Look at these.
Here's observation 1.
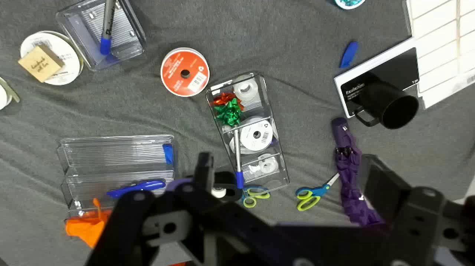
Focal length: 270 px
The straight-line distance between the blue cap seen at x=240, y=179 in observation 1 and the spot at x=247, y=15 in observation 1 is 398 mm.
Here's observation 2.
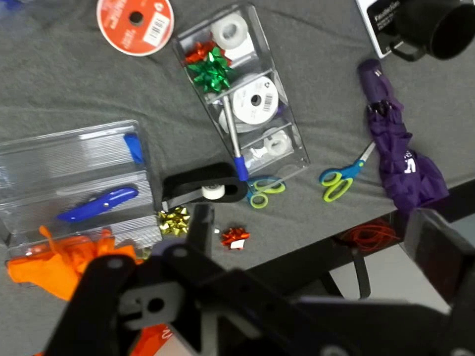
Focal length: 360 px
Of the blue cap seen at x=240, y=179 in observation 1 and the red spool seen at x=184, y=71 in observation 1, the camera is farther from the blue cap.
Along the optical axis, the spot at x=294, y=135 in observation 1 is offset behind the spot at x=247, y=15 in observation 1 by 184 mm.
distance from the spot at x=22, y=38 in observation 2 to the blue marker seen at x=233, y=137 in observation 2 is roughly 341 mm
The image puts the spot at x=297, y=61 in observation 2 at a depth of 626 mm.
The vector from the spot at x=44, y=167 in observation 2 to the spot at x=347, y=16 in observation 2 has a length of 565 mm.
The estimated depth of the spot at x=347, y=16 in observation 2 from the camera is 600 mm.
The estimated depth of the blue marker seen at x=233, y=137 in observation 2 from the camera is 651 mm.
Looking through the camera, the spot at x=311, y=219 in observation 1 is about 913 mm away.
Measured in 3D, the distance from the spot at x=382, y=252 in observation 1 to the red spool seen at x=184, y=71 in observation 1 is 535 mm.
